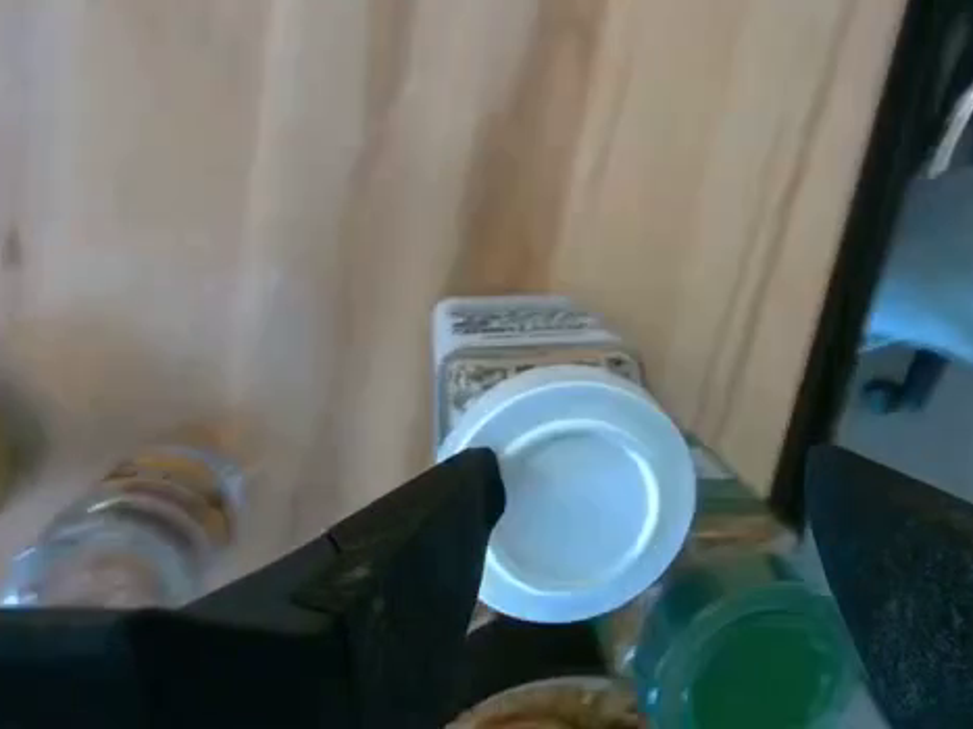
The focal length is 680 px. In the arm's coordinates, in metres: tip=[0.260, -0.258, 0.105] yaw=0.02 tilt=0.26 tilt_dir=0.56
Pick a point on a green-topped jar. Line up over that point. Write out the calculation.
Green-topped jar: at (738, 646)
Going straight down, the gripper lands at: (626, 463)
Offset right in the image ≈ 0.023 m
Offset up in the image ≈ -0.041 m
Image right, in the arm's axes = (cos(yaw), sin(yaw)) = (cos(0.02), sin(0.02)) = (1.000, 0.020)
Image up, in the arm's axes = (-sin(yaw), cos(yaw)) = (-0.020, 1.000)
Move = offset right × image right + offset up × image up = 0.023 × (1.000, 0.020) + (-0.041) × (-0.020, 1.000) = (0.024, -0.041) m
New position = tip + move = (0.260, -0.258) + (0.024, -0.041) = (0.284, -0.299) m
Length of the move = √(0.024² + (-0.041)²) = 0.048 m
Lined up before the move (within 0.02 m)? 0.048 ≥ 0.02, so no
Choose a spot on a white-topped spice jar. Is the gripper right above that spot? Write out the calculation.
White-topped spice jar: at (571, 490)
Going straight down, the gripper lands at: (626, 463)
Offset right in the image ≈ -0.010 m
Offset up in the image ≈ -0.005 m
Image right, in the arm's axes = (cos(yaw), sin(yaw)) = (cos(0.02), sin(0.02)) = (1.000, 0.020)
Image up, in the arm's axes = (-sin(yaw), cos(yaw)) = (-0.020, 1.000)
Move = offset right × image right + offset up × image up = -0.010 × (1.000, 0.020) + (-0.005) × (-0.020, 1.000) = (-0.010, -0.005) m
New position = tip + move = (0.260, -0.258) + (-0.010, -0.005) = (0.250, -0.263) m
Length of the move = √((-0.010)² + (-0.005)²) = 0.011 m
Lined up (within 0.02 m)? 0.011 < 0.02, so yes
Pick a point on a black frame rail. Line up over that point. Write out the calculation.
Black frame rail: at (853, 315)
Going straight down, the gripper lands at: (626, 463)
Offset right in the image ≈ 0.117 m
Offset up in the image ≈ 0.006 m
Image right, in the arm's axes = (cos(yaw), sin(yaw)) = (cos(0.02), sin(0.02)) = (1.000, 0.020)
Image up, in the arm's axes = (-sin(yaw), cos(yaw)) = (-0.020, 1.000)
Move = offset right × image right + offset up × image up = 0.117 × (1.000, 0.020) + 0.006 × (-0.020, 1.000) = (0.117, 0.008) m
New position = tip + move = (0.260, -0.258) + (0.117, 0.008) = (0.377, -0.250) m
Length of the move = √(0.117² + 0.008²) = 0.117 m
Lined up before the move (within 0.02 m)? 0.117 ≥ 0.02, so no
